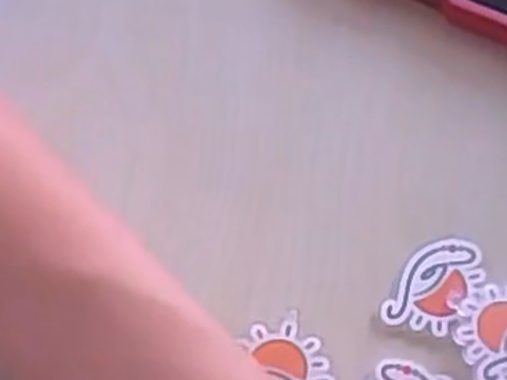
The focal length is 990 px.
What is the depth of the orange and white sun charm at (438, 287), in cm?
32.4
